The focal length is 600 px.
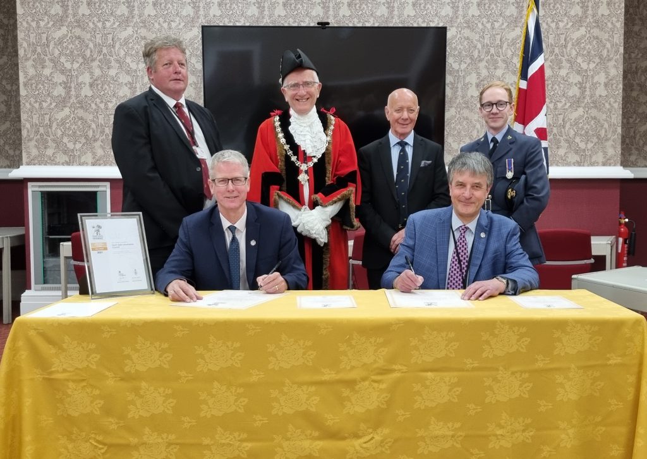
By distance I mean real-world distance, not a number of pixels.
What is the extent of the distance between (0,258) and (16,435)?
4381 millimetres

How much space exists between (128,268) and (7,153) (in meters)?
4.41

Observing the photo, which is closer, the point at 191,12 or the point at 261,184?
the point at 261,184

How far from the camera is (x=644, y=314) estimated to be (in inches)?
187

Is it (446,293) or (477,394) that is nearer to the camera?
(477,394)

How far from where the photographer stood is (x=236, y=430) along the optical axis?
1654 mm

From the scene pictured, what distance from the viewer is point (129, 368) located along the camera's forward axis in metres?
1.67

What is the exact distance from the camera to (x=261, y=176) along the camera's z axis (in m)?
2.76

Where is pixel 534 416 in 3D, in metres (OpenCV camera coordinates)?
(0.59, 0.52, 1.66)

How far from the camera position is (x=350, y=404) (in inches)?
65.1

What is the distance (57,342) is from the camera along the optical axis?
1.68 metres

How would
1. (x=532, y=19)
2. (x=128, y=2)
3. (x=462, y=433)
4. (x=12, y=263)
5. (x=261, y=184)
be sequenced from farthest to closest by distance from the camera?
(x=12, y=263) → (x=128, y=2) → (x=532, y=19) → (x=261, y=184) → (x=462, y=433)

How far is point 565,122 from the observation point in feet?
15.8

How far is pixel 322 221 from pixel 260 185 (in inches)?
13.5

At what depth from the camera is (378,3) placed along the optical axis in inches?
188

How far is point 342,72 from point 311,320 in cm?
341

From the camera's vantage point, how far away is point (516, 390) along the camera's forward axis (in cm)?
166

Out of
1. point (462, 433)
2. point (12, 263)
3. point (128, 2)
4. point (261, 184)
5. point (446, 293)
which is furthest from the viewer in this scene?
point (12, 263)

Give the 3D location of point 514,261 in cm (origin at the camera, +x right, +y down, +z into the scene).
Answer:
(69, 11, 215)

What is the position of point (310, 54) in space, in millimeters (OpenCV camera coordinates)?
(-102, -1375, 4707)

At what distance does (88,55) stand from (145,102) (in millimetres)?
2520

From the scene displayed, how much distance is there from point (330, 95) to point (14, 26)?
3166 mm

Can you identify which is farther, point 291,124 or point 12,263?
point 12,263
